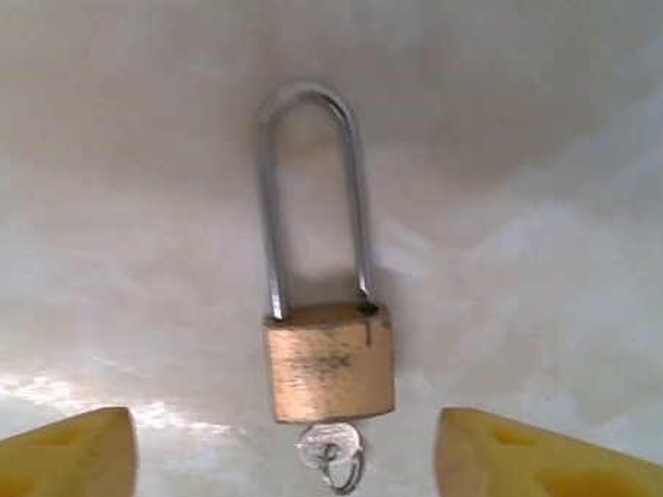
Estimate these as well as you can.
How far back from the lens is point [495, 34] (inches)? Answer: Its depth is about 5.2 in.
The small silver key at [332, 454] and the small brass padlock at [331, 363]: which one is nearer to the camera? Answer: Closer: the small brass padlock
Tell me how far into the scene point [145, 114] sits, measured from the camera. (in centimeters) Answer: About 12.7 cm.
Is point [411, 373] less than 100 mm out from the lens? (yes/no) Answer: no
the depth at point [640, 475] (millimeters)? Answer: Approximately 74 mm.
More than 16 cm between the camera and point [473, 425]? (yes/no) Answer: no
